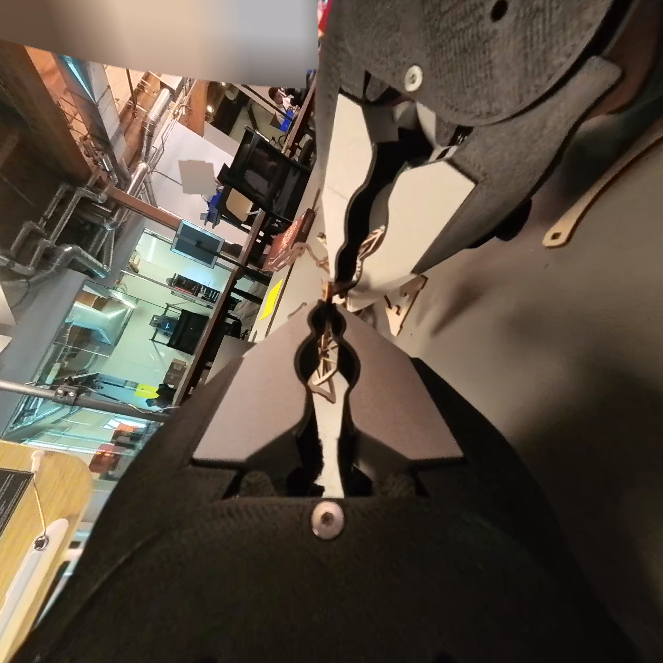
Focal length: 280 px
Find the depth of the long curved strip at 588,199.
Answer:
~111 millimetres
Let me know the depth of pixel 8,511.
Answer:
~292 millimetres
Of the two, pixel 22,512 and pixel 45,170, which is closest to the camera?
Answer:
Pixel 22,512
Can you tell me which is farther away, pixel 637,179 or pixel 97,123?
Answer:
Pixel 97,123
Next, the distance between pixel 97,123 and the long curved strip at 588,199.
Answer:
~5041 millimetres
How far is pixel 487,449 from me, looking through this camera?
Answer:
~67 millimetres
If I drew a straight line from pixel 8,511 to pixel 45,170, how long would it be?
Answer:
~5485 millimetres
